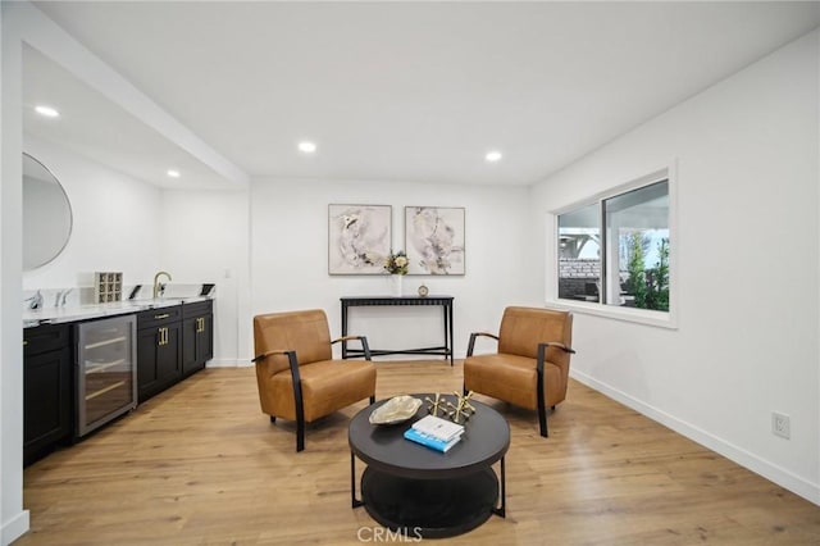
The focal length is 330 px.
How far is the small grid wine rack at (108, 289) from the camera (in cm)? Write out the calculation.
Opposite edges: (108, 271), (108, 303)
Actual size ≈ 30.7 cm
Size in pixels = 303 − 271 = 32 px
Depth = focal length × actual size ÷ size in pixels = 330 × 30.7 ÷ 32 = 316.6 cm
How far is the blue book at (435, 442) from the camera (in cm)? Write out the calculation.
Opposite edges: (403, 435), (455, 444)
Actual size ≈ 24.8 cm
Size in pixels = √((455 − 403)² + (444 − 435)²) = 53 px
Depth = focal length × actual size ÷ size in pixels = 330 × 24.8 ÷ 53 = 154.4 cm
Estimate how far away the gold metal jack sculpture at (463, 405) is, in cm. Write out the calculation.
Opposite edges: (459, 392), (459, 423)
Actual size ≈ 17.5 cm
Size in pixels = 423 − 392 = 31 px
Depth = focal length × actual size ÷ size in pixels = 330 × 17.5 ÷ 31 = 186.3 cm
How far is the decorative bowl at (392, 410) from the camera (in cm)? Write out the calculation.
Opposite edges: (368, 420), (422, 401)
Actual size ≈ 30.6 cm
Size in pixels = √((422 − 368)² + (420 − 401)²) = 57 px
Depth = focal length × actual size ÷ size in pixels = 330 × 30.6 ÷ 57 = 177.2 cm
